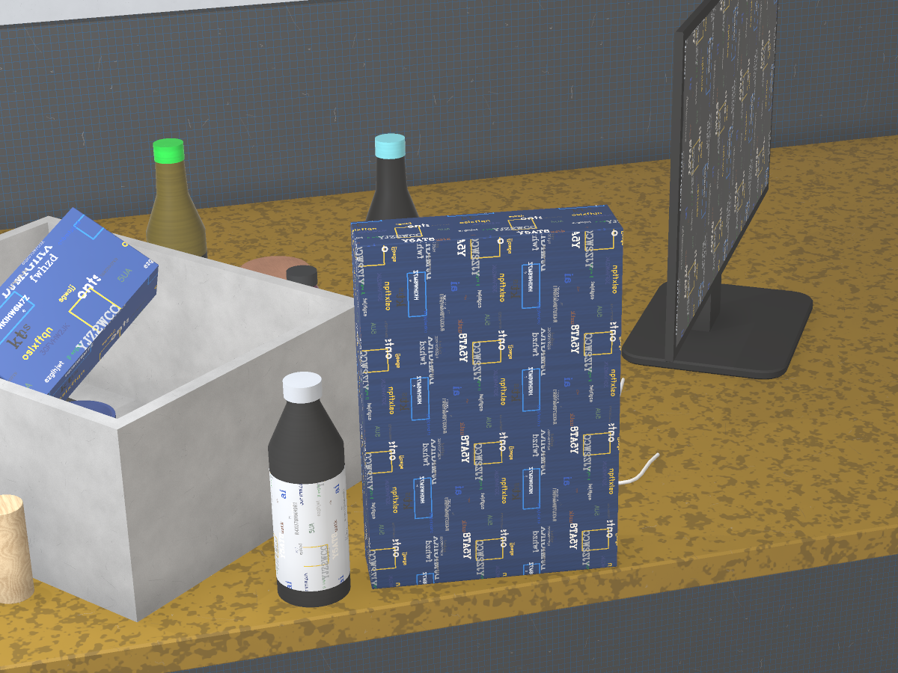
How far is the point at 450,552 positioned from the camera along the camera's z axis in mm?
1486

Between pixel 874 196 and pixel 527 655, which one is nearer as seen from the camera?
pixel 874 196

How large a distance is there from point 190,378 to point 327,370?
0.226 metres

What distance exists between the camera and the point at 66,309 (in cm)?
161.5

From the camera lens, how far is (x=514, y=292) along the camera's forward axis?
55.23 inches

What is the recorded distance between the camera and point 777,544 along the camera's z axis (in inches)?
60.79

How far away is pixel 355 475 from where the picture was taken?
1652 mm

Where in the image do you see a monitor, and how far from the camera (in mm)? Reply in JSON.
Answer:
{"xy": [719, 203], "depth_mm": 1838}

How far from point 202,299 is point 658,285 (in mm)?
590

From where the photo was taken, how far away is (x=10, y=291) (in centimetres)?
161.3

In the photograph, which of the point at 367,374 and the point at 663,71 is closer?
the point at 367,374

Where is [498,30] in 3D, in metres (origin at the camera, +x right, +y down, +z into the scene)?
(0.063, -0.391, 2.349)

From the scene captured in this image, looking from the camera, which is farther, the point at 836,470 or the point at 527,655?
the point at 527,655

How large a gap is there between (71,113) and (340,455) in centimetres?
96.9

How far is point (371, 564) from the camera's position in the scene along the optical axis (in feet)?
4.856

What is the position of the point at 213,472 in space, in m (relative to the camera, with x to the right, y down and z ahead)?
(-0.190, 0.110, 1.488)

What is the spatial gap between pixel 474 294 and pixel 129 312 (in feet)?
1.314

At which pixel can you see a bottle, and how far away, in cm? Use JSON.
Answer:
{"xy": [308, 499], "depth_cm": 142.8}

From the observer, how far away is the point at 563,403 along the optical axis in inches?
56.96
